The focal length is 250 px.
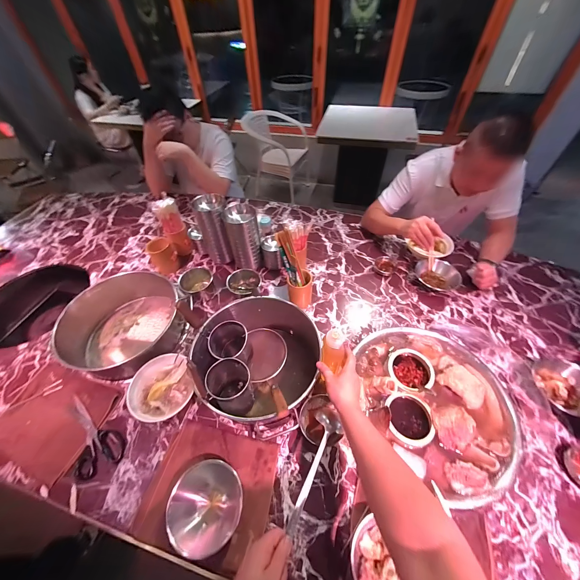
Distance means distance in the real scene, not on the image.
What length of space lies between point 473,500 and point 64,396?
1.055 metres

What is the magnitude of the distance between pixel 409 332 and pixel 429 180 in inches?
25.64

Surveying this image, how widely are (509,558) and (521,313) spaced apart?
2.216ft

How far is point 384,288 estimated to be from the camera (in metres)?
0.930

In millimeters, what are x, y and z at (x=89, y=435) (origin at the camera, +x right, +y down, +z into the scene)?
(-512, 373, 636)

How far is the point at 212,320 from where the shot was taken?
755 mm

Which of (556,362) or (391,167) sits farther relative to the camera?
(391,167)

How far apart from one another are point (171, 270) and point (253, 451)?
77.9 cm

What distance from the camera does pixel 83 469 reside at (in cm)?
59.3

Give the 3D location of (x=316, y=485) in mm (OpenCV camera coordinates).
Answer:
(60, 449, 570)

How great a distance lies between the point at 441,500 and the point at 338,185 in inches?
97.40

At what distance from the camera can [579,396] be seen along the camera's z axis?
661 millimetres

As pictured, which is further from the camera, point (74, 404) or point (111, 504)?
point (74, 404)

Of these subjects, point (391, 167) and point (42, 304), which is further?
point (391, 167)

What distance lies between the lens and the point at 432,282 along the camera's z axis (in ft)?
3.014

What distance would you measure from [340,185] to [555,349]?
214.1cm

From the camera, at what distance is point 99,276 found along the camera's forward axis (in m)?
1.017

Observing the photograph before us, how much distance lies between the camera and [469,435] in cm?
60.4

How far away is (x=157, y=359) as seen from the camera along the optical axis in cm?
71.9

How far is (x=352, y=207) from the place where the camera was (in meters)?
2.537

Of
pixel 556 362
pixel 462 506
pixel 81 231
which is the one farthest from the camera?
pixel 81 231

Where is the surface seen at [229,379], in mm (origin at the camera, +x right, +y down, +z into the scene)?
(-187, 278, 770)

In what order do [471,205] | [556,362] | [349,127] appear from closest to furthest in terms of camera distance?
[556,362] < [471,205] < [349,127]
